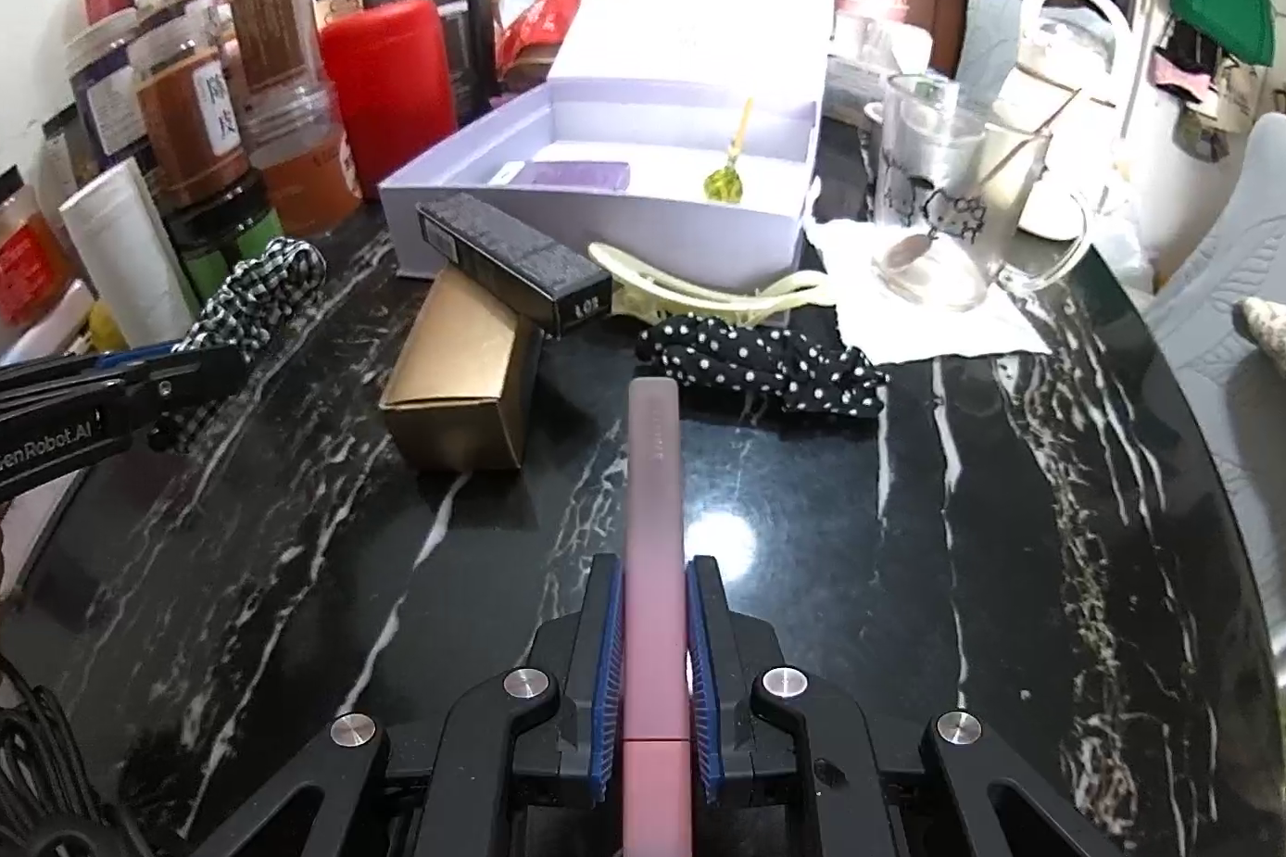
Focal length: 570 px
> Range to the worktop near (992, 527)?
0.181 metres
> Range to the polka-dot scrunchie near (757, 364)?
0.212 metres
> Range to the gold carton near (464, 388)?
0.180 metres
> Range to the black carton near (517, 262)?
0.201 metres
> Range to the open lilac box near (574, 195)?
0.241 metres
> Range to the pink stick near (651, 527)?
0.121 metres
